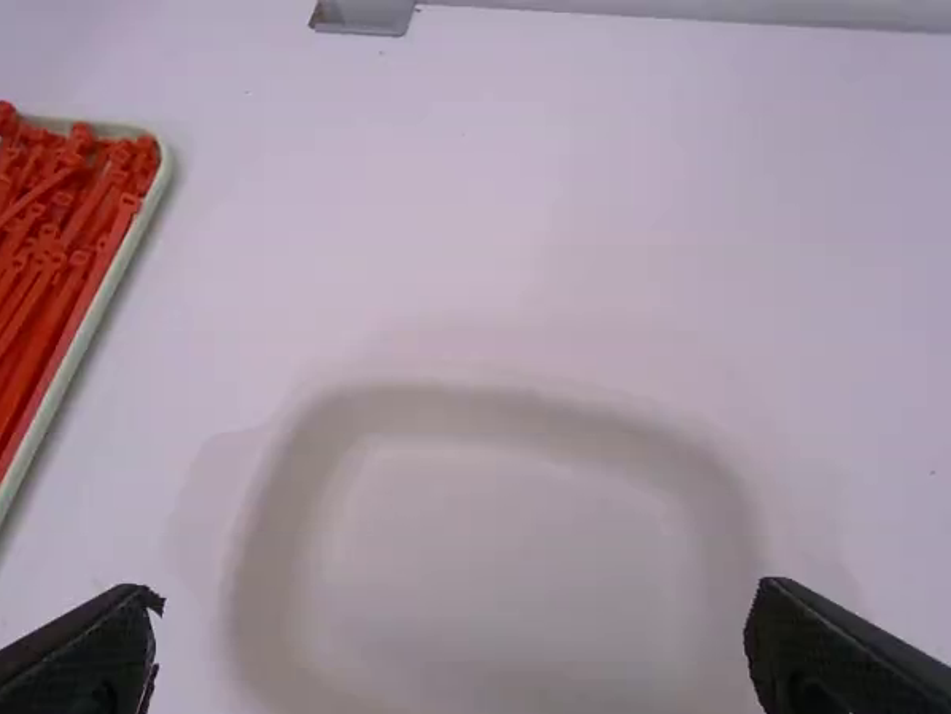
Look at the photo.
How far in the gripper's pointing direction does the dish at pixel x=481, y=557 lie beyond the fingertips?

5.0 inches

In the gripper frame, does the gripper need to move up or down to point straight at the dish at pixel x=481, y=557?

Down

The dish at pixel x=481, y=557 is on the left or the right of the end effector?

Right

